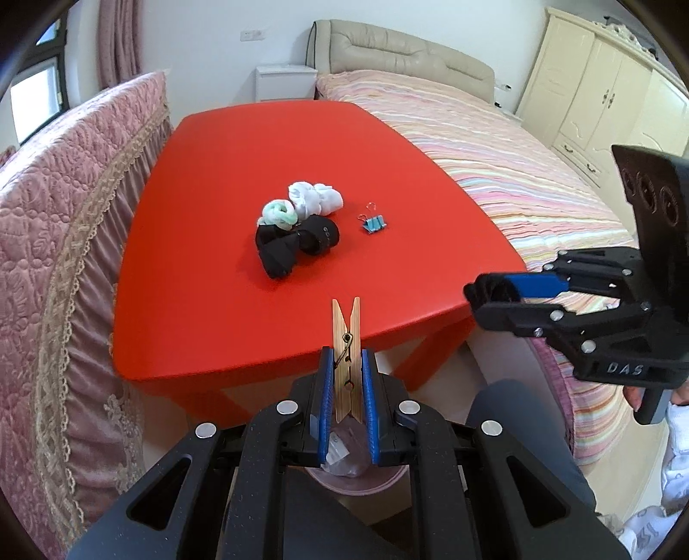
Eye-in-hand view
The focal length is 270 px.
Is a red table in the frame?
Yep
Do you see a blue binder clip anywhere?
Yep
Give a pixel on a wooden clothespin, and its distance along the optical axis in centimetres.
<346, 358>, 11.9 cm
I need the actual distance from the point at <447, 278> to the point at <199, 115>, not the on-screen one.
73.6 cm
